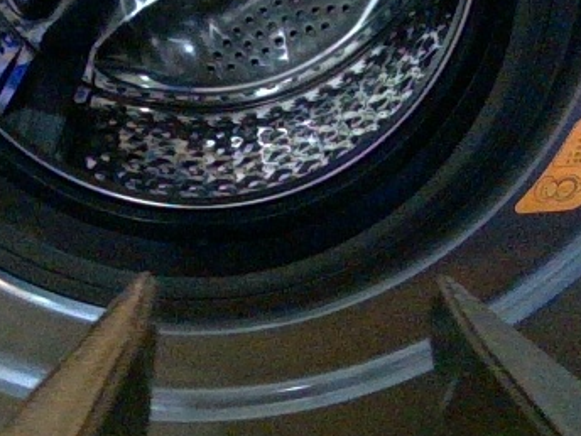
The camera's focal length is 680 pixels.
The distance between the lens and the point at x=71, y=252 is 15.3in.
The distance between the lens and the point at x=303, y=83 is 31.4in.
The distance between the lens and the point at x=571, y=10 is 12.1in.
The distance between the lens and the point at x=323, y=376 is 17.2in.
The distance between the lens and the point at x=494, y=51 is 13.6in.
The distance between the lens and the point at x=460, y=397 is 3.6in.
